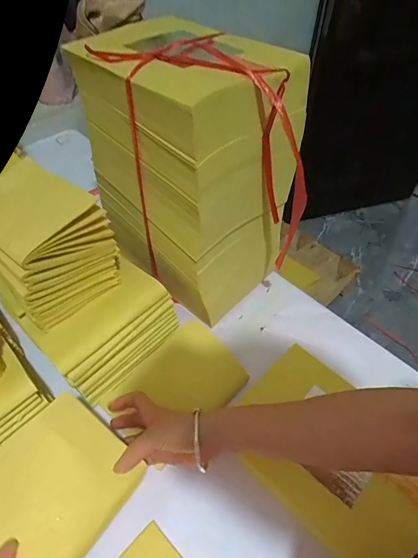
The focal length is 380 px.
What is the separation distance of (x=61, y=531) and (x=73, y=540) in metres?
0.013

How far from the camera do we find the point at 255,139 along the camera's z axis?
15.31 inches

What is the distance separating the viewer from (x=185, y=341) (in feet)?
1.597

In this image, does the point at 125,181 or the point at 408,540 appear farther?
the point at 125,181

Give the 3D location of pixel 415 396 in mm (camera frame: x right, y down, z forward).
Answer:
(175, 99, 318)

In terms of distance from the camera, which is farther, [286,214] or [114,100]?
[286,214]

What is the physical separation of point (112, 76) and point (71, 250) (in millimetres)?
187

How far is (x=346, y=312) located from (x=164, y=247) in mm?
1345

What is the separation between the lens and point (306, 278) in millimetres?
1497

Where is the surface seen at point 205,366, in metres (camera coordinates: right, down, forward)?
(-0.005, 0.112, 0.482)

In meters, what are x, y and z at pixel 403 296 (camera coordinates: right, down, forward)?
(0.925, 0.085, 1.789)

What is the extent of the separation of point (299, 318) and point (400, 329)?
1.285 metres

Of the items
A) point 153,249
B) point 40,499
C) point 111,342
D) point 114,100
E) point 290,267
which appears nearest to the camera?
point 40,499

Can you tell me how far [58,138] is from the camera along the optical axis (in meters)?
0.880

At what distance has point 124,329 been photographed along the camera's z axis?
0.468 metres

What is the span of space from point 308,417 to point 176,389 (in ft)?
0.605

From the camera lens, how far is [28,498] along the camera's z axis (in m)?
0.340

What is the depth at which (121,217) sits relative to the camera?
54.9 centimetres

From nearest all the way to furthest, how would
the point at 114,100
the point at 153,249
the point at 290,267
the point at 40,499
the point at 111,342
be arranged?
the point at 40,499
the point at 114,100
the point at 111,342
the point at 153,249
the point at 290,267

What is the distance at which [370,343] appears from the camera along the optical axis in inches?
21.64

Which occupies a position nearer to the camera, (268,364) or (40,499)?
(40,499)

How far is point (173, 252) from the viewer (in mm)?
479

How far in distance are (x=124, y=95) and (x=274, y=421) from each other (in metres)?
0.360
